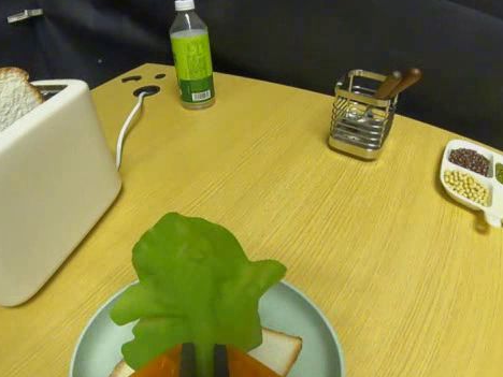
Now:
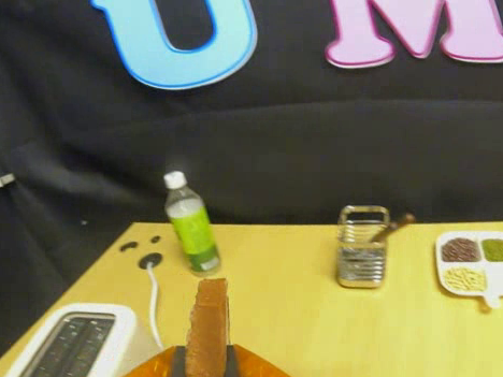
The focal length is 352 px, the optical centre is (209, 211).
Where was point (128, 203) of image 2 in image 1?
[145, 45]
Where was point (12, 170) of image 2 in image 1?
[42, 5]
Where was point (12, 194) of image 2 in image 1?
[36, 26]
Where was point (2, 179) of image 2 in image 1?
[30, 12]
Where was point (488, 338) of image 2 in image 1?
[476, 261]
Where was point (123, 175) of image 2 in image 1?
[147, 18]
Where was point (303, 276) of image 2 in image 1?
[292, 130]
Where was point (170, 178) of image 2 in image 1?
[180, 2]
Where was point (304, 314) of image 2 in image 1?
[275, 164]
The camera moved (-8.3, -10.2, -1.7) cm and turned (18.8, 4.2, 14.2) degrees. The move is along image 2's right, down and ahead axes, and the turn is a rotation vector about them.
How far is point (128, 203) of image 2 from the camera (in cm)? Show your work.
Same point in image 1: (145, 45)
Lens distortion: too large to triangulate
Depth by eye ≈ 86.5 cm
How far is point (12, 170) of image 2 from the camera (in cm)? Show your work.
Same point in image 1: (42, 5)
Lens distortion: too large to triangulate
Depth by eye ≈ 88.0 cm
